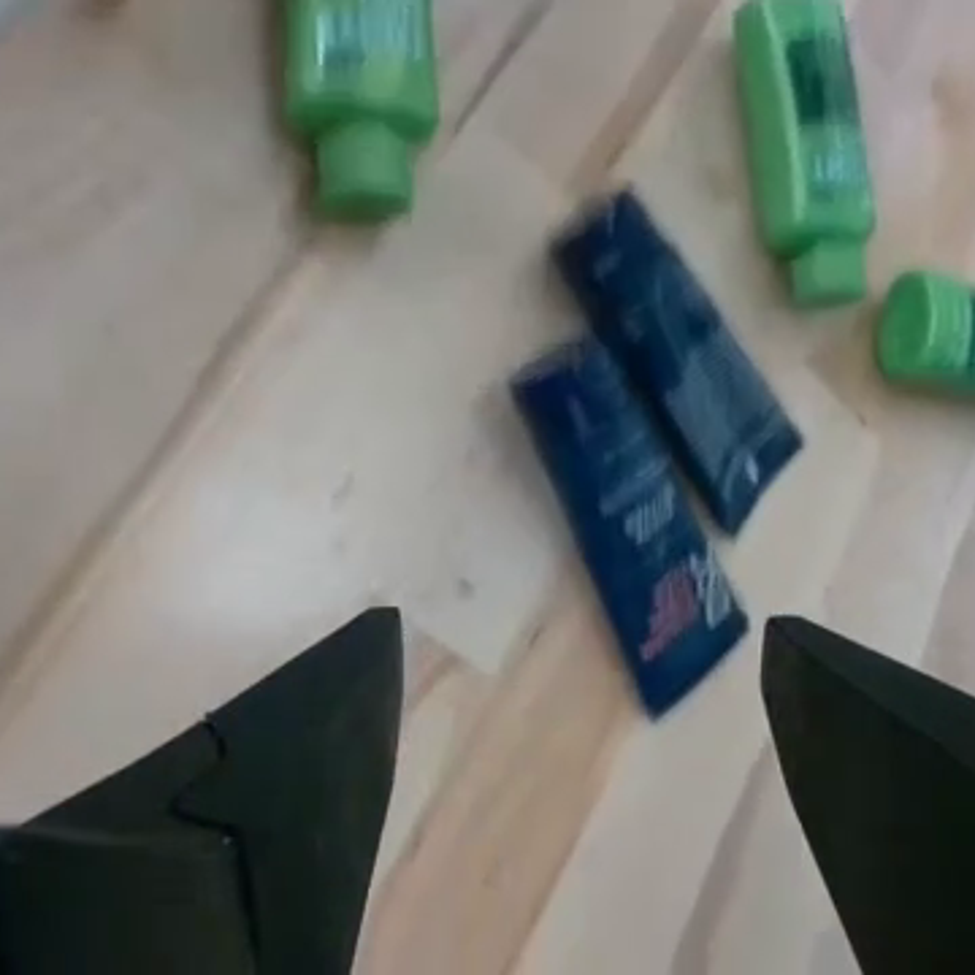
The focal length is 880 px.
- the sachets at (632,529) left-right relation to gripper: Right
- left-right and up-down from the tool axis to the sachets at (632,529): 0.9 in right and 1.3 in down
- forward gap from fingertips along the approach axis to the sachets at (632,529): 4.6 in
